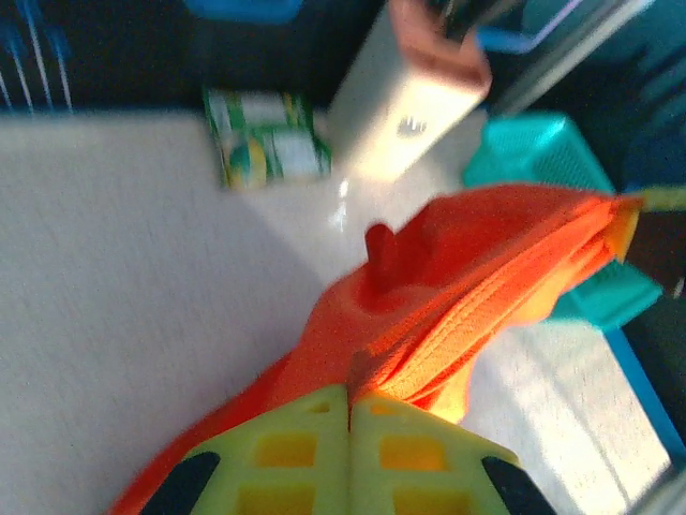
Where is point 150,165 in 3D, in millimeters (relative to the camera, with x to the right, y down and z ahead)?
(-228, -108, 492)

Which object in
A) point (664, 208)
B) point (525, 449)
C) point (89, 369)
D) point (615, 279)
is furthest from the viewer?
point (615, 279)

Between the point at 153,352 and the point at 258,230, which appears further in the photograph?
the point at 258,230

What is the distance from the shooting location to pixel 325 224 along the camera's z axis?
0.568 m

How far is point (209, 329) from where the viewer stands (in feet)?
1.471

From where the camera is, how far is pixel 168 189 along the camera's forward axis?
491 mm

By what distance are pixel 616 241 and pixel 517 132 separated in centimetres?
50.0

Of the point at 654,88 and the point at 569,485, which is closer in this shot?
the point at 569,485

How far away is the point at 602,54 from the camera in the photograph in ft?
2.343

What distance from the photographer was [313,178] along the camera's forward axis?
1.940 ft

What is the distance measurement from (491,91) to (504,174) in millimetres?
281

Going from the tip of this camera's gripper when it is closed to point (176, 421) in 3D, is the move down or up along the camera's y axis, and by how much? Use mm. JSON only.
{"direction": "down", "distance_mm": 125}

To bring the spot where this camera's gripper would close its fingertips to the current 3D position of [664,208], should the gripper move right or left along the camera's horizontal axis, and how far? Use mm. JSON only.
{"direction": "right", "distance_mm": 188}

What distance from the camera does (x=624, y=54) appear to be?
68.8 cm

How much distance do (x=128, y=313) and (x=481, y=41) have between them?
645 millimetres

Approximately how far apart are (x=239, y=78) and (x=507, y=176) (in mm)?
405

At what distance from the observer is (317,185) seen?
1.933ft

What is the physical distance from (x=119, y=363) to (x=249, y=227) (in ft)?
0.679

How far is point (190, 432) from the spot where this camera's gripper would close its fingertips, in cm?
36.4

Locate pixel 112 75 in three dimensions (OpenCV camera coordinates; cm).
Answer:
(-26.1, -20.4, 46.6)

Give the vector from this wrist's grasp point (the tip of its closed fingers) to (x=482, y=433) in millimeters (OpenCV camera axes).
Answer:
(183, 199, 453)

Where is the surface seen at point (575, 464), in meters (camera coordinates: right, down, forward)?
(0.333, 0.297, 0.593)

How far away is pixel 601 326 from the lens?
573 millimetres

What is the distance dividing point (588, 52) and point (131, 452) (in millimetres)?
896

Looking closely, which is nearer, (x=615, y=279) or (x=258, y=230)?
(x=258, y=230)

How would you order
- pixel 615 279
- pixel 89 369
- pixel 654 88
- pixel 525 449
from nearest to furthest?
pixel 89 369
pixel 525 449
pixel 654 88
pixel 615 279

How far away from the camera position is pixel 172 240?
468mm
